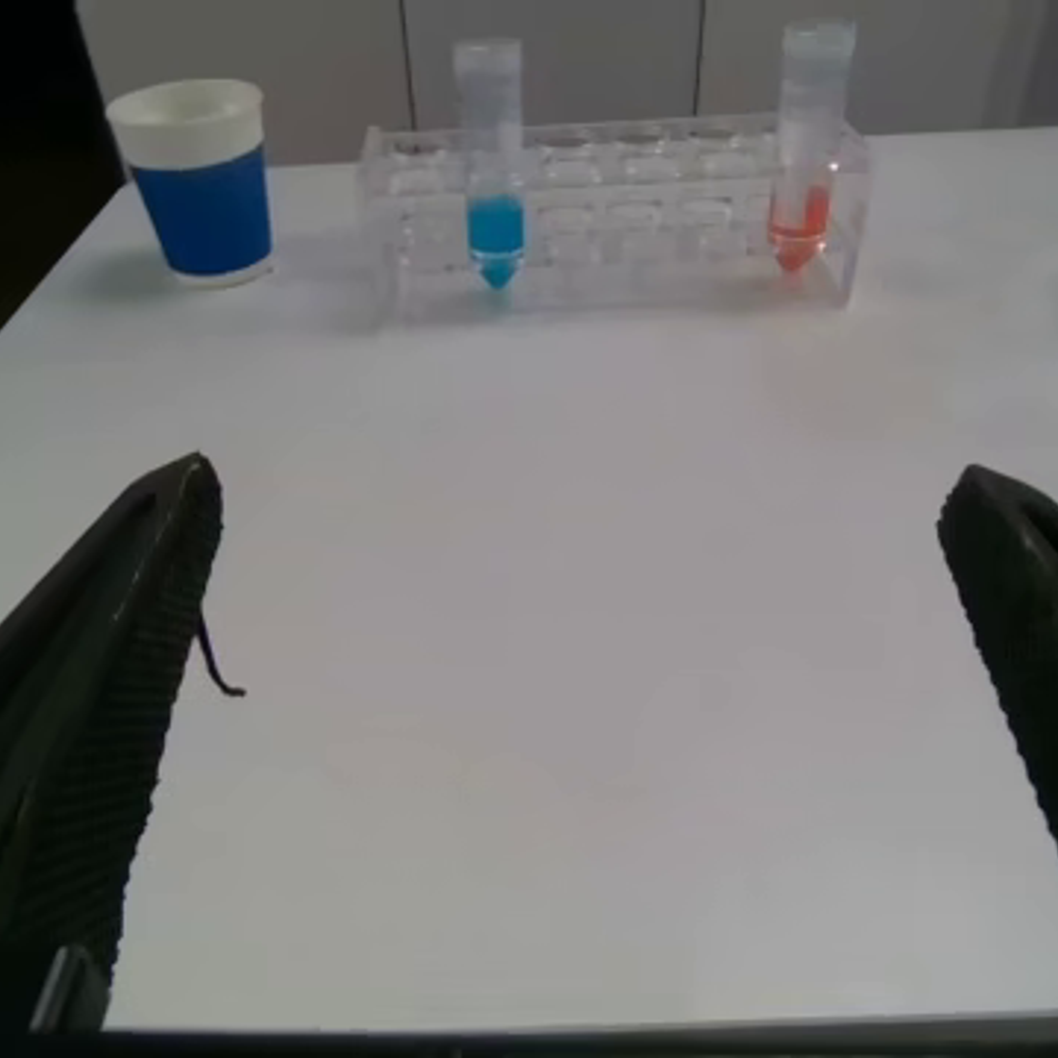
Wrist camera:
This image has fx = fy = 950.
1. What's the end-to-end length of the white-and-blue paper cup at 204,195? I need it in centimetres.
I'd say 10.6 centimetres.
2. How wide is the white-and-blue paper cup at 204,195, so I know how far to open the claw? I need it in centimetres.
Roughly 6.2 centimetres.
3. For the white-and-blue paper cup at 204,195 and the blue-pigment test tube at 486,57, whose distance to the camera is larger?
The white-and-blue paper cup is the more distant one.
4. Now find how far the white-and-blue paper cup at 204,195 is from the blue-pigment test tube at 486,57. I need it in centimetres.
Best guess: 16.3 centimetres.
